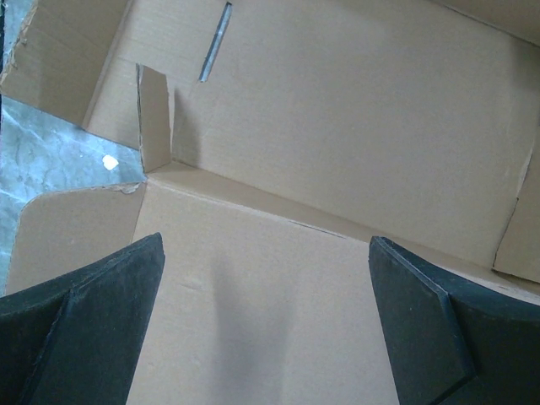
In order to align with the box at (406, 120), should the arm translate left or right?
Right
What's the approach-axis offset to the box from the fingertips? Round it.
About 0.14 m
